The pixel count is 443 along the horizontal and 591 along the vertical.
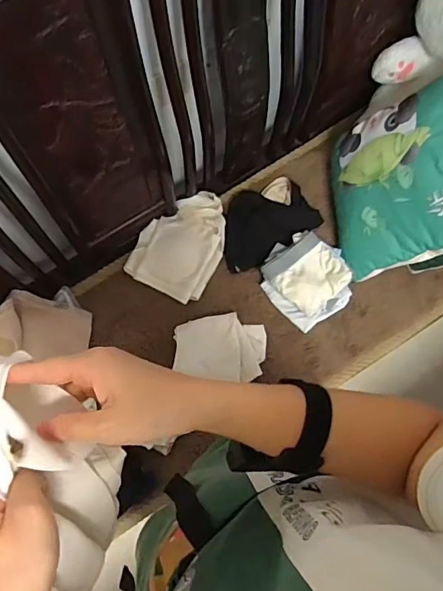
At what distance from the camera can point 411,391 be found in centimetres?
156.3

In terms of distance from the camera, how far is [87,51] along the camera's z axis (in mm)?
639

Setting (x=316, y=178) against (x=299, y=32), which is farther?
(x=316, y=178)

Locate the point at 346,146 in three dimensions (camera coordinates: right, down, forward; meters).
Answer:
(0.267, -0.319, 1.047)

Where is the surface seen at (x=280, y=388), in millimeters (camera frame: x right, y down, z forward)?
(45, 73, 357)

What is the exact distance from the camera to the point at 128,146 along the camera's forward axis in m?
0.81

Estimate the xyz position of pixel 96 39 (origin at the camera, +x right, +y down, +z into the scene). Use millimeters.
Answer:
(-169, -341, 634)

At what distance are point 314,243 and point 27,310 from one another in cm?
62.5

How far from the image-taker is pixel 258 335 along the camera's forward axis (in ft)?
3.35

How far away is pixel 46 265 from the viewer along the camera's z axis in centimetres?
98.9

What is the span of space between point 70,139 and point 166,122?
0.899ft

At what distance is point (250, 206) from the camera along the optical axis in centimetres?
109.2

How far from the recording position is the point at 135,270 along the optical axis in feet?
3.35

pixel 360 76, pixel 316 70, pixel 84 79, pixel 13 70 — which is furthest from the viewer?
pixel 360 76

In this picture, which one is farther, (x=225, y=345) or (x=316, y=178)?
(x=316, y=178)

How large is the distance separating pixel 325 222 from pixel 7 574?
976mm

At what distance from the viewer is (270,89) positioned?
91.9 centimetres

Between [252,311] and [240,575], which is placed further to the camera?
[252,311]

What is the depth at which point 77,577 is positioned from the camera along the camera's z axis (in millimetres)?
325

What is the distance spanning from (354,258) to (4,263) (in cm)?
72.8

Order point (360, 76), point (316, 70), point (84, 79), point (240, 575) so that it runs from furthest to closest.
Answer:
point (360, 76) → point (316, 70) → point (84, 79) → point (240, 575)

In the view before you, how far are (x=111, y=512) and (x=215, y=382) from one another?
0.466 feet

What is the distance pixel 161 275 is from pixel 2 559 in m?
0.77
